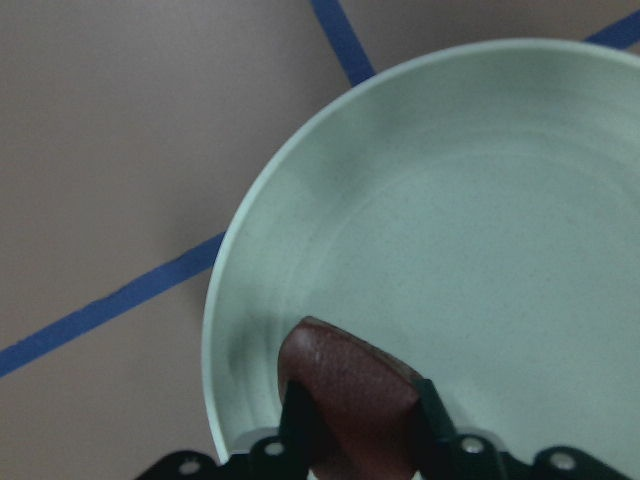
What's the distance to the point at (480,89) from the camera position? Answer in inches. 6.5 inches
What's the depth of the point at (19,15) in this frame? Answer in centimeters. 19.7 centimeters
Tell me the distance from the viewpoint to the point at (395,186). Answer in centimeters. 18.3 centimeters
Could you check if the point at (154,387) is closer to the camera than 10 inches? Yes
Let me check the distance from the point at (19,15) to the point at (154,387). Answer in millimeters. 169 millimeters
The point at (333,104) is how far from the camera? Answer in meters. 0.168 meters
